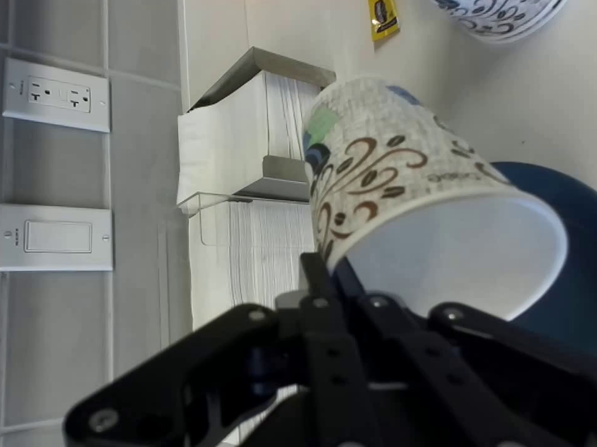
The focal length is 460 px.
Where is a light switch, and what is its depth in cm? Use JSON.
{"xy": [51, 236], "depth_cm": 49.4}
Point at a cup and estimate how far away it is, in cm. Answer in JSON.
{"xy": [443, 236], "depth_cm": 19.0}
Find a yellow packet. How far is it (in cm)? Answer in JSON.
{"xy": [380, 33], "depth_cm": 47.0}
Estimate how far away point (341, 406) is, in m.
0.080
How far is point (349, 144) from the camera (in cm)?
17.6
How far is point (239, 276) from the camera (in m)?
0.464
